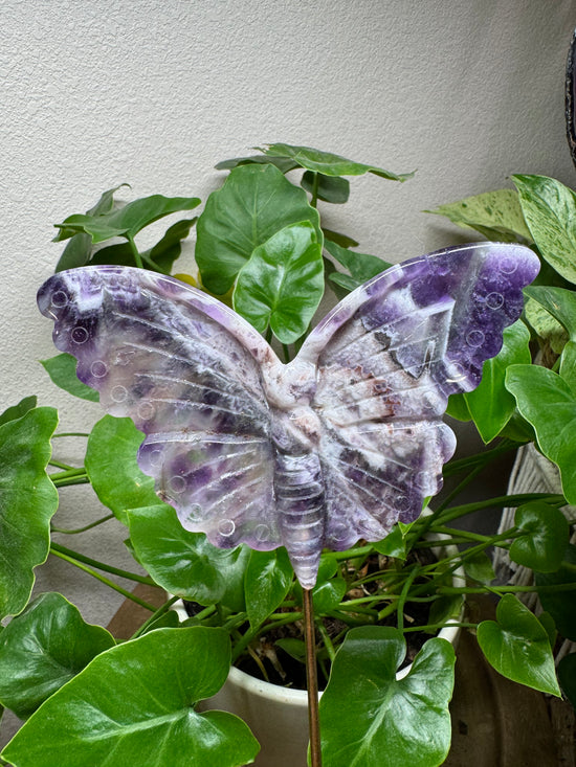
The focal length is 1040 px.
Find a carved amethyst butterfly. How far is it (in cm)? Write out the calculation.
Position in the image: (298, 411)
Endpoints: (102, 403), (479, 378)
Apparent size = sqrt((479 - 102)^2 + (403 - 378)^2) = 378 px
Real size ≈ 12.3 cm
Depth = focal length * real size / apparent size = 1040 * 12.3 / 378 = 33.8 cm
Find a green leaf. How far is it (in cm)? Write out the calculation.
Position in the image: (328, 162)
Endpoints: (260, 150), (411, 177)
Apparent size = sqrt((411 - 260)^2 + (177 - 150)^2) = 153 px
Real size ≈ 7.1 cm
Depth = focal length * real size / apparent size = 1040 * 7.1 / 153 = 48.3 cm
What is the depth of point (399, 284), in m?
0.327
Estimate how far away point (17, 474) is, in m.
0.401
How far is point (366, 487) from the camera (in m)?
0.348
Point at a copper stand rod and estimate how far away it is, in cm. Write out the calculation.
Position in the image: (311, 678)
Endpoints: (305, 588), (315, 766)
Apparent size = sqrt((315 - 305)^2 + (766 - 588)^2) = 178 px
Real size ≈ 5.8 cm
Depth = focal length * real size / apparent size = 1040 * 5.8 / 178 = 33.9 cm
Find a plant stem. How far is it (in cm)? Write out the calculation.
Position in the image: (494, 503)
Endpoints: (415, 522), (562, 495)
Apparent size = sqrt((562 - 415)^2 + (522 - 495)^2) = 149 px
Real size ≈ 7.0 cm
Depth = focal length * real size / apparent size = 1040 * 7.0 / 149 = 48.9 cm
